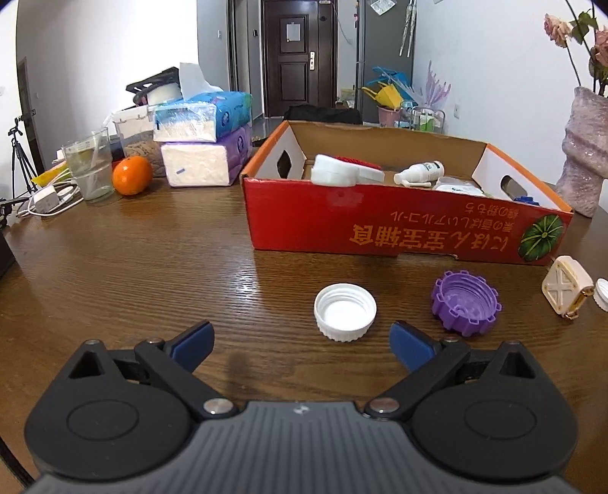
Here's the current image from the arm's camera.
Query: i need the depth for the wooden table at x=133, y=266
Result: The camera is 23.7cm from the wooden table at x=133, y=266.
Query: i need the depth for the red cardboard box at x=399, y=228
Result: The camera is 22.2cm from the red cardboard box at x=399, y=228.
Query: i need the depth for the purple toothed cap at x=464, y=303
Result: The camera is 18.6cm from the purple toothed cap at x=464, y=303.
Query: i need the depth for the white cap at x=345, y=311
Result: The camera is 18.1cm from the white cap at x=345, y=311.
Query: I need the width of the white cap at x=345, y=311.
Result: My estimate is 4.0cm.
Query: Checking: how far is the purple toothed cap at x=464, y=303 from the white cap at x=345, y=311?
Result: They're about 9.4cm apart.
